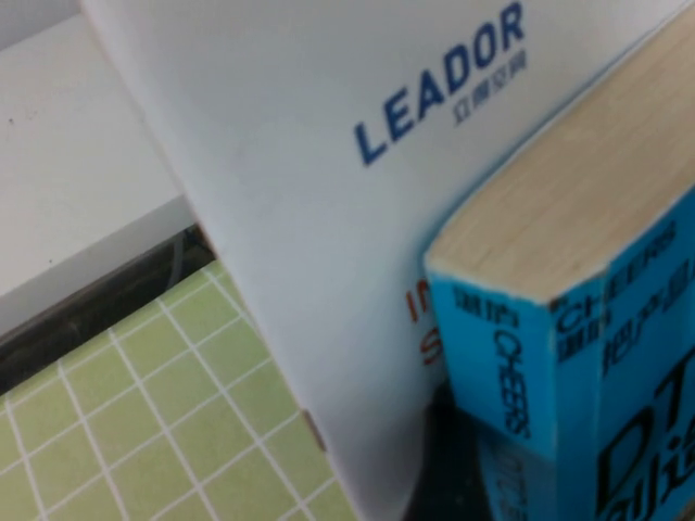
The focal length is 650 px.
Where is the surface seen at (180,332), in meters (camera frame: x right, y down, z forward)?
(-0.102, 0.042, 0.425)

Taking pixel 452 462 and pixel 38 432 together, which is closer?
pixel 452 462

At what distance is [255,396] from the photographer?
0.377 meters

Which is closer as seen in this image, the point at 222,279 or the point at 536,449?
the point at 536,449

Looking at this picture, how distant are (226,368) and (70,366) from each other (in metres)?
0.110

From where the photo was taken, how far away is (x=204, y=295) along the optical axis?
443mm

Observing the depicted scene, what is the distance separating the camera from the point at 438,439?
9.6cm

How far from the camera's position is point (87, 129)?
64.2 cm

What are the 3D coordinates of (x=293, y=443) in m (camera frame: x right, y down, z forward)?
(-0.024, 0.094, 0.350)

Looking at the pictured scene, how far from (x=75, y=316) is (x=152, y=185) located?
125mm

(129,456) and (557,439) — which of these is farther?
(129,456)

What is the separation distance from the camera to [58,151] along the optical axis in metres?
0.626

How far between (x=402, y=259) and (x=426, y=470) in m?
0.029

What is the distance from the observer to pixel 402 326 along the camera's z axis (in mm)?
100

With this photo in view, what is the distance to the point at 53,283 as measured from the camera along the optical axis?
1.659 ft

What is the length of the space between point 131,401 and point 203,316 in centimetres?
6.9

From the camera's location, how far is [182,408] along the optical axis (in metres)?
0.383

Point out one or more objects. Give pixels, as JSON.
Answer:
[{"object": "book", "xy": [608, 359]}]
